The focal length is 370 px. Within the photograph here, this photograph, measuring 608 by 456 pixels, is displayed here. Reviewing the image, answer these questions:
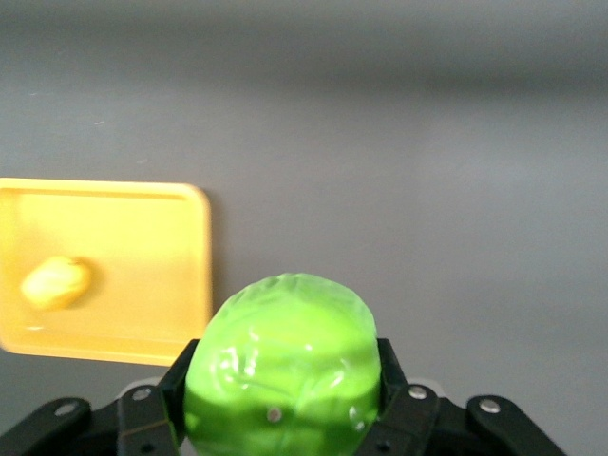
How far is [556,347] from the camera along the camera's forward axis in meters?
0.507

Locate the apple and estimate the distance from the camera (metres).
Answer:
(279,367), 0.118 metres

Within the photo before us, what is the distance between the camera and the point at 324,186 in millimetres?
500

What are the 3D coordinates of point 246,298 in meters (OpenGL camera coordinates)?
(-0.023, -0.026, -0.140)

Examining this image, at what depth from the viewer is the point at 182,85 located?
496mm

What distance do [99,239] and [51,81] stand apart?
0.755 feet

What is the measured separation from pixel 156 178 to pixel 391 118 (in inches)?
13.15

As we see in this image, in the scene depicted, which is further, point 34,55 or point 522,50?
point 34,55

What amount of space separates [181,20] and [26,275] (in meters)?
0.439

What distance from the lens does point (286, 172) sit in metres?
0.502

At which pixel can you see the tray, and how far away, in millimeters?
(142, 238), 530 millimeters

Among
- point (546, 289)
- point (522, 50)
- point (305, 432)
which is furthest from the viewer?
point (546, 289)

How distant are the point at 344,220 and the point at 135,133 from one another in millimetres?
315

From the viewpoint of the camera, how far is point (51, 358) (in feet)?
1.871

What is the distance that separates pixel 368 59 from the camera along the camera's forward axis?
473 millimetres

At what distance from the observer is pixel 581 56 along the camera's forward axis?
453 millimetres

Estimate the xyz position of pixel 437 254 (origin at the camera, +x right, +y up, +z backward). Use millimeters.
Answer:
(179, -34, -501)

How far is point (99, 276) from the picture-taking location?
54.3 cm

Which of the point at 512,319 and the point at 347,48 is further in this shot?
the point at 512,319
